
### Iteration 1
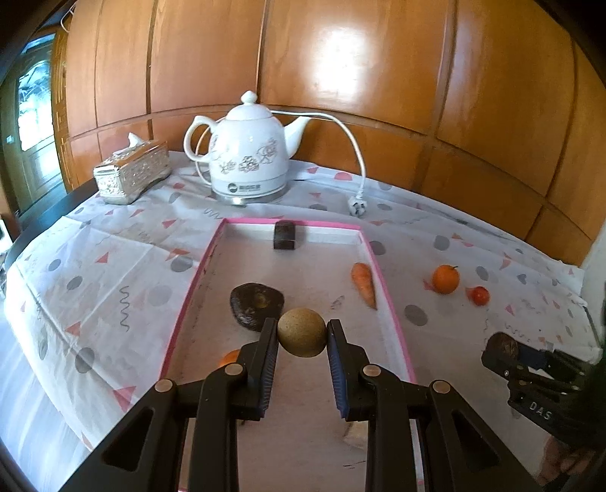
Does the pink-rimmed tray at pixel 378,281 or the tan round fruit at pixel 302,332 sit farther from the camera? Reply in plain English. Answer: The pink-rimmed tray is the farther one.
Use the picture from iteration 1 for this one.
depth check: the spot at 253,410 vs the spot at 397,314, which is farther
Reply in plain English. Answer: The spot at 397,314 sits farther back.

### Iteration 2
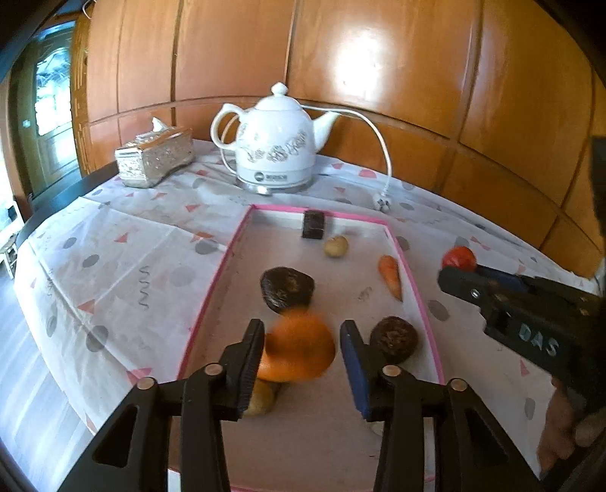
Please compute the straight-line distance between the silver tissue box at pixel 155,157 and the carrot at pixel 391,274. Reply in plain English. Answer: ~47.3 cm
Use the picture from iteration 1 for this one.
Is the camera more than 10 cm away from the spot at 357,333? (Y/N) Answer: Y
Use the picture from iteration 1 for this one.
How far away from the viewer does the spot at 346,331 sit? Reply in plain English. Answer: Approximately 20.8 cm.
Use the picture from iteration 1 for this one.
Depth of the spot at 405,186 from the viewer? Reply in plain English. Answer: Depth: 45.6 cm.
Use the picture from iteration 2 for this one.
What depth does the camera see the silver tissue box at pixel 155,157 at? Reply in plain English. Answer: The silver tissue box at pixel 155,157 sits about 37.0 cm away.
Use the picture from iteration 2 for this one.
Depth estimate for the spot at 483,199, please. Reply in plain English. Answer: About 39.6 cm.
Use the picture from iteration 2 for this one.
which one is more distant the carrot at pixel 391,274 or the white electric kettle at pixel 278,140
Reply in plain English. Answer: The white electric kettle, I'd say.
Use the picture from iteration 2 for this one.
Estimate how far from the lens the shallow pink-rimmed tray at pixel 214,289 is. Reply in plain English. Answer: Its depth is about 18.6 cm.
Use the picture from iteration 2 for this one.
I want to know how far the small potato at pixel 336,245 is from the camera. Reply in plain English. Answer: About 25.6 cm.
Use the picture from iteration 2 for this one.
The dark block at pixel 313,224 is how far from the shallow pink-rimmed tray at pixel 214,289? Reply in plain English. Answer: roughly 13.7 cm
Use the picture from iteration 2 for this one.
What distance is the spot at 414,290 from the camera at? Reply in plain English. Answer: I'd say 20.3 cm.
